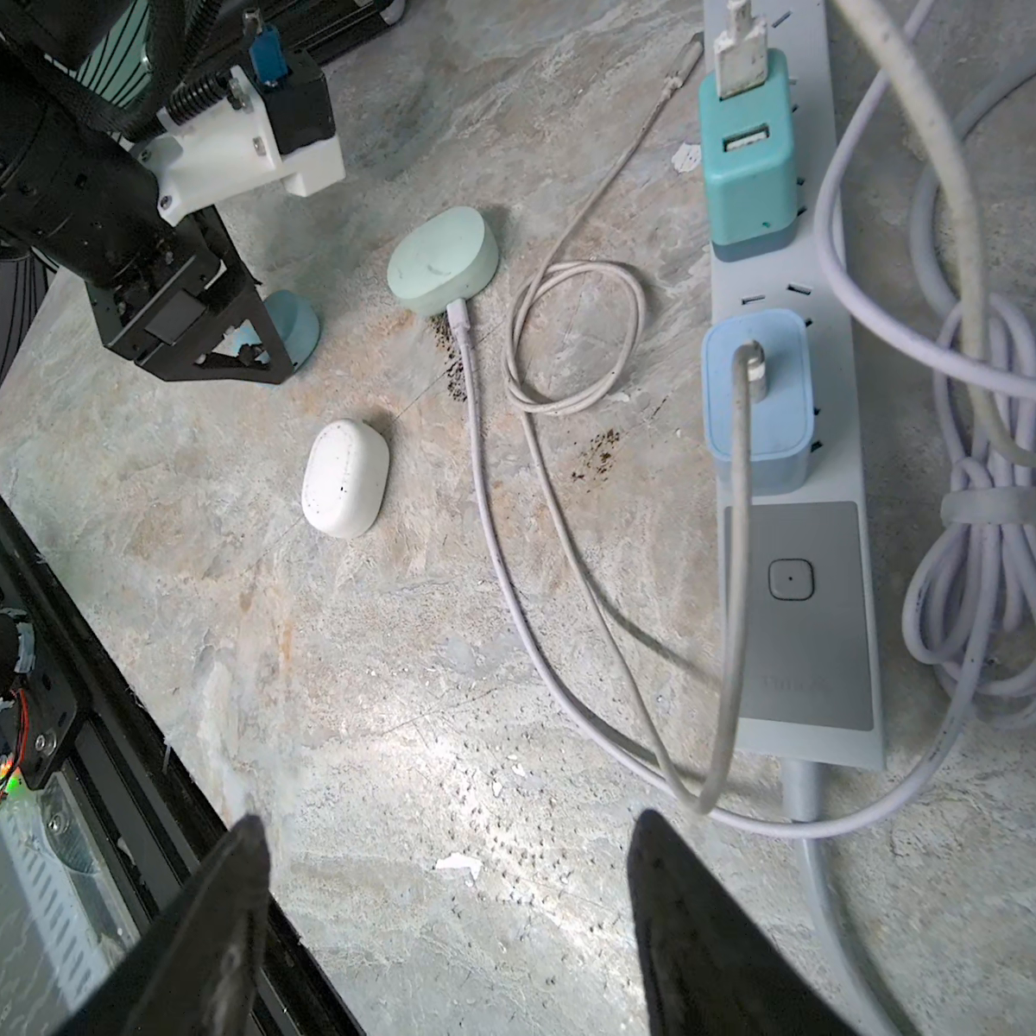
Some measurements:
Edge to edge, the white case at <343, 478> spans 1.7 inches.
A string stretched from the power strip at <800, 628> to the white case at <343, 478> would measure 8.0 inches.
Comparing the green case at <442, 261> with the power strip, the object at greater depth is the green case.
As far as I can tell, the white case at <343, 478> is 11.7 inches from the camera.
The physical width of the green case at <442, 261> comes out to 2.3 inches.
